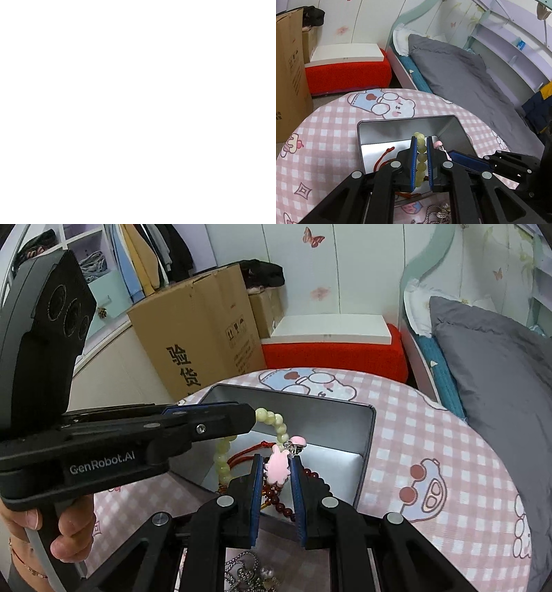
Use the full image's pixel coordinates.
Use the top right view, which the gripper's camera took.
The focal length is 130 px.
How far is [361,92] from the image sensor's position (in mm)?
239

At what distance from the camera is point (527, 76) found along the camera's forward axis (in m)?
0.955

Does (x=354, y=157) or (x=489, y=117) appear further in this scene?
(x=489, y=117)

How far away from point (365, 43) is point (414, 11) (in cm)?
57.6

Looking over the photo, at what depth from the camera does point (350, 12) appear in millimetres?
731

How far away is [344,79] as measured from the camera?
0.888m

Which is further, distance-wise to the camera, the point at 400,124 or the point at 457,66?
the point at 457,66

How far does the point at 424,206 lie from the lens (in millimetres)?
145

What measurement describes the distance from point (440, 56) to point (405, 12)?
0.579m

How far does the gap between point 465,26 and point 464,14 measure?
0.186 metres

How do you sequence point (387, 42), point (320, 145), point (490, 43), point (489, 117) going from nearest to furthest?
1. point (320, 145)
2. point (489, 117)
3. point (387, 42)
4. point (490, 43)

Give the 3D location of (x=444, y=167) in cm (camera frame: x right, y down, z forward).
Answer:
(2.0, 3.6, 7.5)

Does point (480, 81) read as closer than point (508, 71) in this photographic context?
Yes

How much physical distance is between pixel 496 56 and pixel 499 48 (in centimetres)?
11.9

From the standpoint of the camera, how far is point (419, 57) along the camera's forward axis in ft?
3.046

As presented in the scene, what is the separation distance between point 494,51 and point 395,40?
120.4cm

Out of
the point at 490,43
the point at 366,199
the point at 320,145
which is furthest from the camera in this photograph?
the point at 490,43

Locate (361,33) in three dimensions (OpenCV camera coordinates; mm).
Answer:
(-509, -735, 956)

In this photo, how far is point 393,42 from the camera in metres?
1.026

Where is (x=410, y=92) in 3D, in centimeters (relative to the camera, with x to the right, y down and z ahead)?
(-0.8, -4.6, 29.0)

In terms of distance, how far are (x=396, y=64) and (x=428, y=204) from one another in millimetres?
1046

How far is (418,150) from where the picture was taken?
12.3cm

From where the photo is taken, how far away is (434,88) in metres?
0.795
